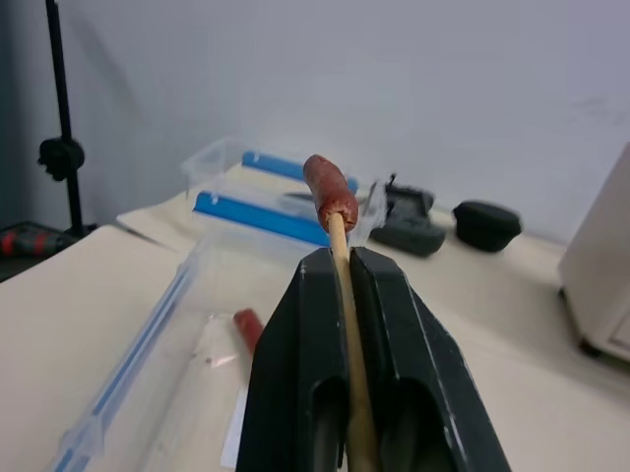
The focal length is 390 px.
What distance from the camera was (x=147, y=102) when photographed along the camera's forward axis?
0.788 metres

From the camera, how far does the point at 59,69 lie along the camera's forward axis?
0.744 metres

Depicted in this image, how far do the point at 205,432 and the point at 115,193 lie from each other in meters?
0.791

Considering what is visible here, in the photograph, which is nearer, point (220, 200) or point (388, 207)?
point (220, 200)

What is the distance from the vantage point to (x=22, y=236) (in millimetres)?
739

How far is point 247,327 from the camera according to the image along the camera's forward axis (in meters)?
0.263

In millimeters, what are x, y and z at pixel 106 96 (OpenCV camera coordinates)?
(-424, -294, 804)

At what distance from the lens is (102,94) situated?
2.640 feet

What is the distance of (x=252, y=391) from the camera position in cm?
6.0

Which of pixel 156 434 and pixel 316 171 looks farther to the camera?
pixel 156 434

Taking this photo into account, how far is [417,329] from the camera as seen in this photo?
0.210 feet

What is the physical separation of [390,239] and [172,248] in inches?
10.21

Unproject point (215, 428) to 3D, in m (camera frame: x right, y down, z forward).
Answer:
(-0.051, 0.103, 0.207)

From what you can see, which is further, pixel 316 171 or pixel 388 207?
pixel 388 207

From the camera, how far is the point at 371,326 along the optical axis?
67 mm

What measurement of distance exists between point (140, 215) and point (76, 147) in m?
0.471

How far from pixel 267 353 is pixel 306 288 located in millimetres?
14
